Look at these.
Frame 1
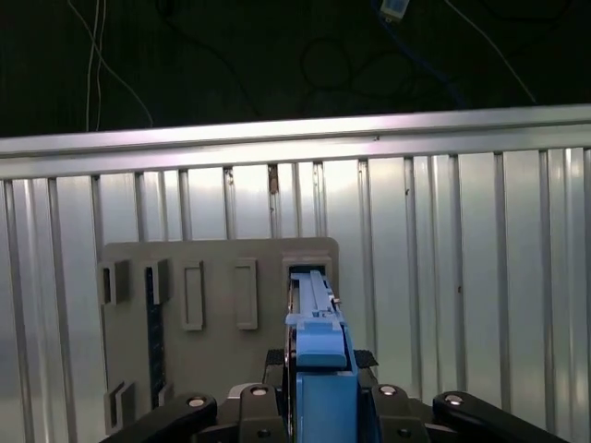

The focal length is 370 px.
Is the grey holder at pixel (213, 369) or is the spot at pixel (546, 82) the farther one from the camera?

The spot at pixel (546, 82).

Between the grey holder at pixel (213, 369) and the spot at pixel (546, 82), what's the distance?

1.329 meters.

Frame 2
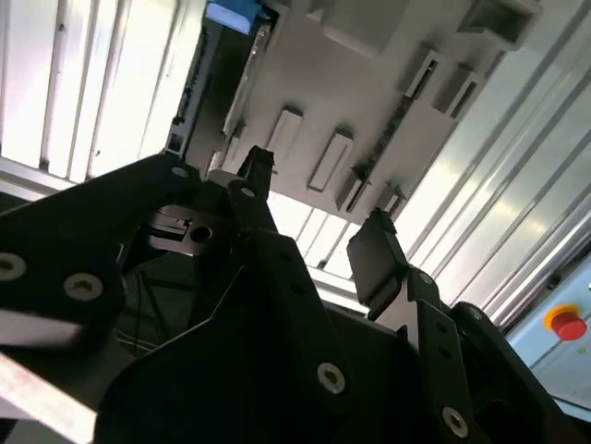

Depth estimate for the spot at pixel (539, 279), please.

0.402 meters.

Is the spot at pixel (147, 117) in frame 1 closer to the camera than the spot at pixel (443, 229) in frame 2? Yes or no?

No.

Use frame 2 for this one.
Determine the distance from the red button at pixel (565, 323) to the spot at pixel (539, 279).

0.051 meters.

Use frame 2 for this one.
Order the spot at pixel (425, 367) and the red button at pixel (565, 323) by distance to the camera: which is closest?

The spot at pixel (425, 367).

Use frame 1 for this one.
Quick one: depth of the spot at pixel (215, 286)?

0.319 meters.

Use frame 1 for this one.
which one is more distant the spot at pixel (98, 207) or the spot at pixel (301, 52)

The spot at pixel (301, 52).

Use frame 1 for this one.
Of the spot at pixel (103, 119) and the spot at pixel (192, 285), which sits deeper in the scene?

The spot at pixel (103, 119).

